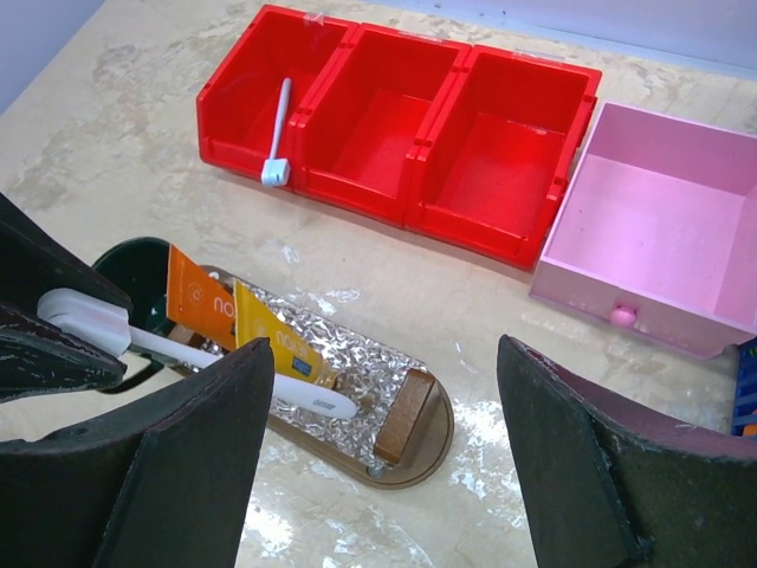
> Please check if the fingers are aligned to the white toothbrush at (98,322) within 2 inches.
no
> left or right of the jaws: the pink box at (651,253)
right
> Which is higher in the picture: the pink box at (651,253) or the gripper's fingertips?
the pink box at (651,253)
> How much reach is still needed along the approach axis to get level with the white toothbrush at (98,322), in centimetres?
1.4 centimetres
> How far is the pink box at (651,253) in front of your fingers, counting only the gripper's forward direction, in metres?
0.207 metres
